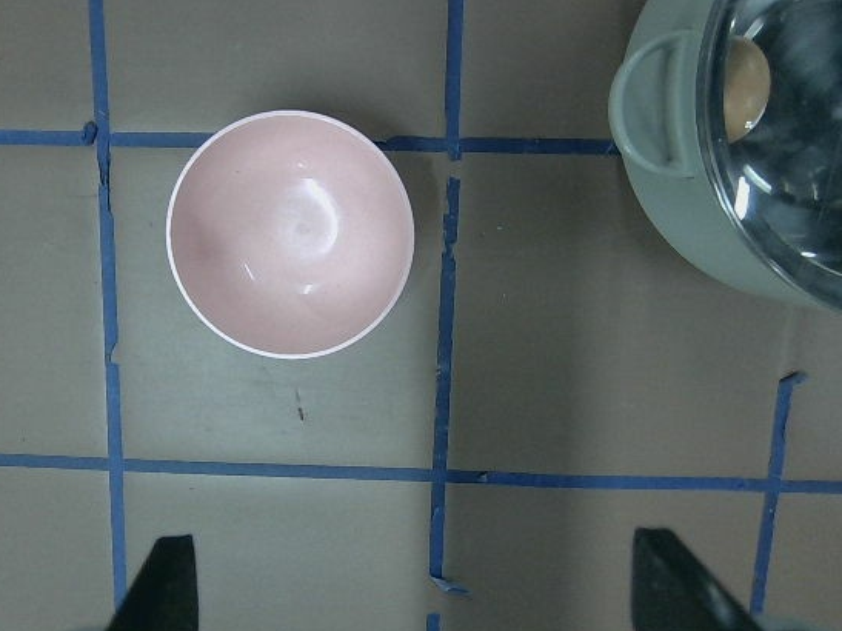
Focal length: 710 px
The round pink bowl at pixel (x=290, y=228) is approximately 6 inches in width.
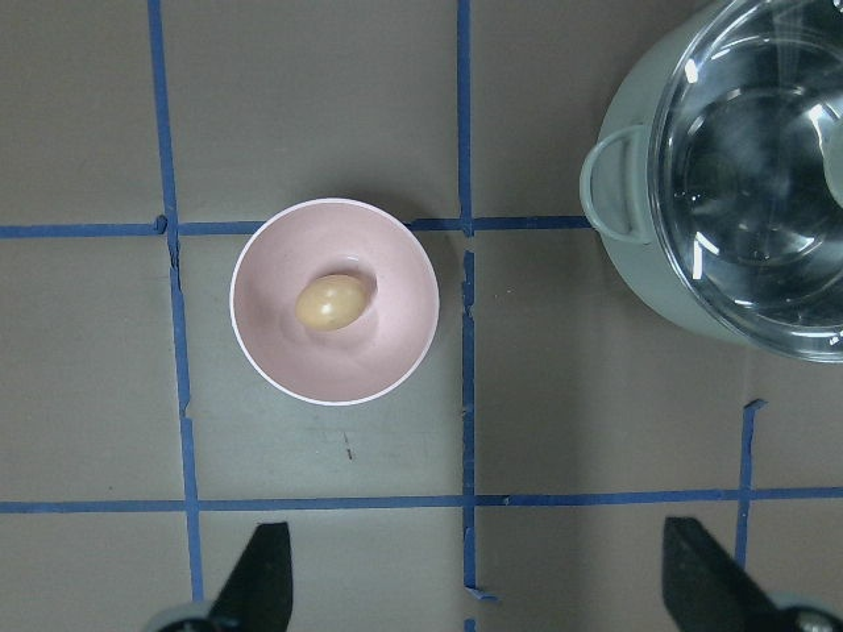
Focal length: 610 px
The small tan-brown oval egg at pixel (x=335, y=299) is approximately 2 inches in width.
